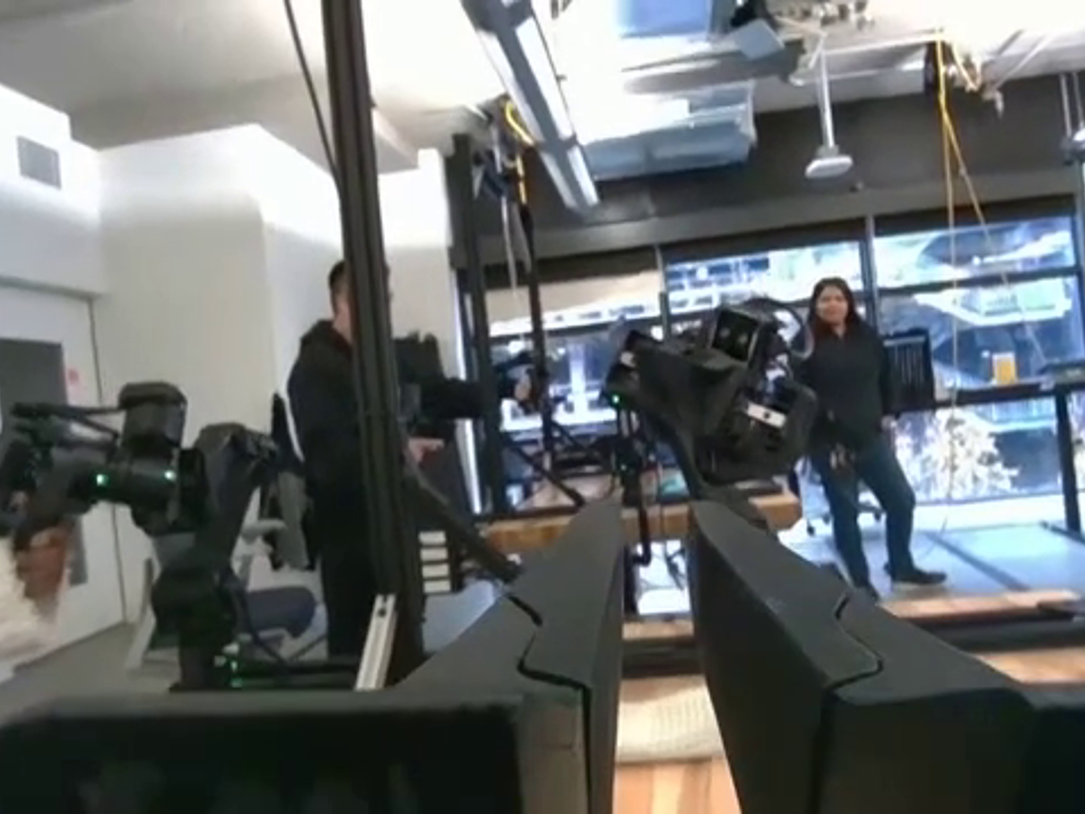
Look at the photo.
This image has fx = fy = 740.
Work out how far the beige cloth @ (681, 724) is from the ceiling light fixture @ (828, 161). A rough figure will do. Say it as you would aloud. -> four hundred fifty-four centimetres
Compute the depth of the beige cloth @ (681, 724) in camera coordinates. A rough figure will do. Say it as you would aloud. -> sixty-two centimetres
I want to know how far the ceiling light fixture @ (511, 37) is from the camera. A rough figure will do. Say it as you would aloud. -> two hundred fifty-six centimetres
